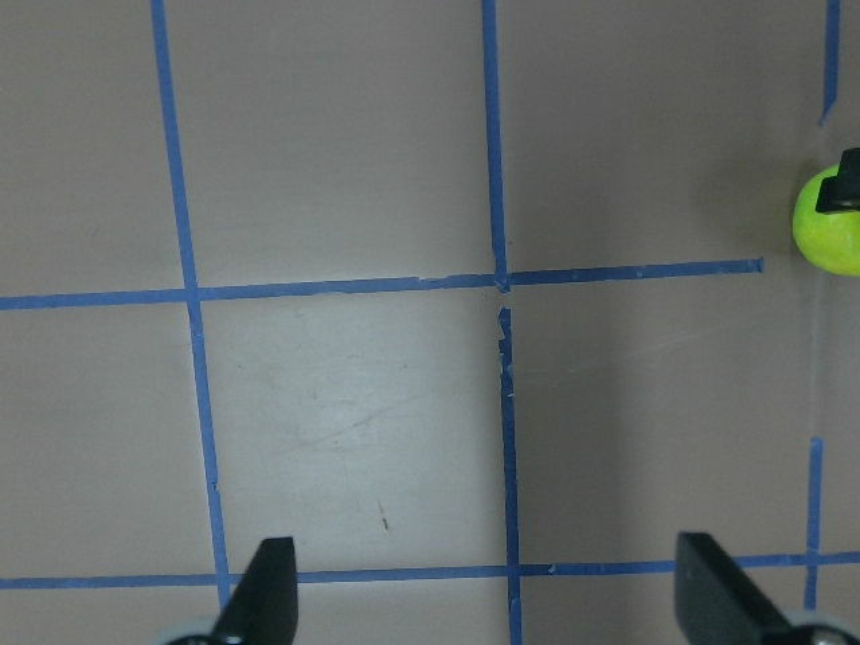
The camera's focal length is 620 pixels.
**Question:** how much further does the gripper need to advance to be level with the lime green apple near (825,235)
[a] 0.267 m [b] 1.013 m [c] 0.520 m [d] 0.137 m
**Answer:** a

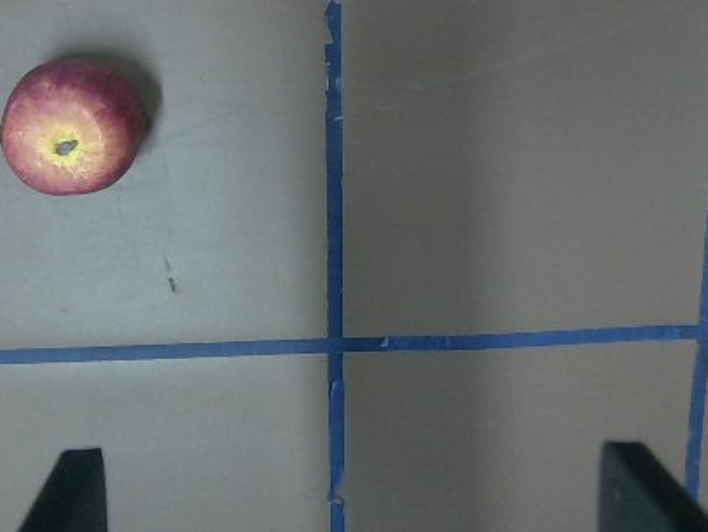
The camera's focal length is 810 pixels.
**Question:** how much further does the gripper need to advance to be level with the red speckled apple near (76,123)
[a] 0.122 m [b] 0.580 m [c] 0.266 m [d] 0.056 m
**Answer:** c

